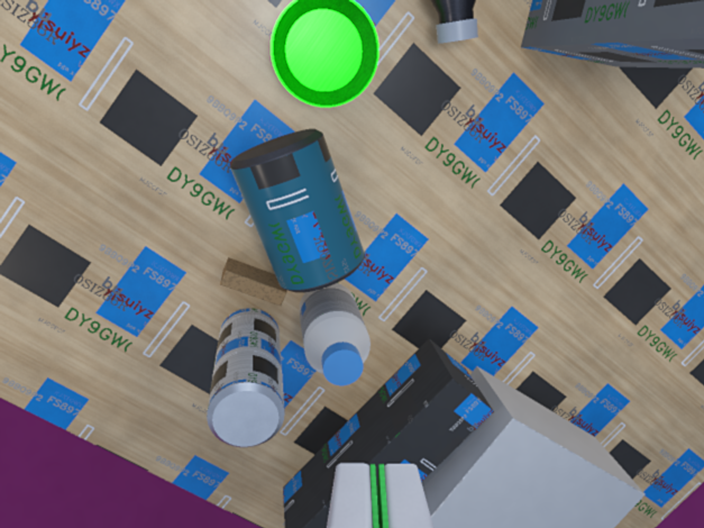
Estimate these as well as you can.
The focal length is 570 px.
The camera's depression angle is 69 degrees.
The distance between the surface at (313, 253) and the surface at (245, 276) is 0.074 m.
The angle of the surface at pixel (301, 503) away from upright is 0 degrees.
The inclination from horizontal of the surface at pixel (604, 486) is 0 degrees.
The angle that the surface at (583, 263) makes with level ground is 0 degrees.
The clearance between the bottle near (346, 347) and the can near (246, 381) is 0.021 m.
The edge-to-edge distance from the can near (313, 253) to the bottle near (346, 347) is 0.023 m.
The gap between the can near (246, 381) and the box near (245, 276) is 0.021 m.
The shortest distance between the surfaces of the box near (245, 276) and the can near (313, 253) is 0.006 m.
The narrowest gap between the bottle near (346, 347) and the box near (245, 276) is 0.021 m.
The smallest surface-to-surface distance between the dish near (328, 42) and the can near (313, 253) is 0.018 m.
